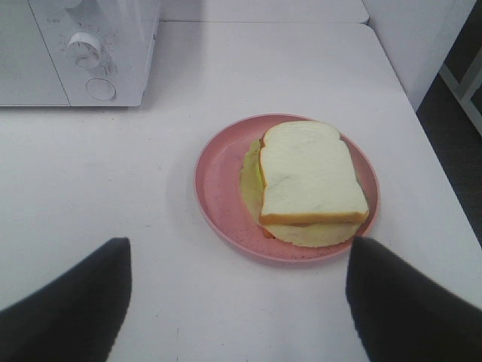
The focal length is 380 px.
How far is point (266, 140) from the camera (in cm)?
44.1
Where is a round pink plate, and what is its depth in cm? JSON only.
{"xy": [220, 162], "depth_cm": 47.4}
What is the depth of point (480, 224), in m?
1.263
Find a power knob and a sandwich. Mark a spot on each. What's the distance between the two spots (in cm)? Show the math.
Power knob: pixel (84, 45), depth ≈ 41.7 cm
Sandwich: pixel (302, 192), depth ≈ 39.5 cm
Gap across the image ≈ 28.5 cm
Depth gap = 41.7 - 39.5 = 2.2 cm
Straight-line distance = √(gap across the image² + depth gap²) = √(28.5² + 2.2²) = 28.6 cm
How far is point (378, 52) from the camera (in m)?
0.645
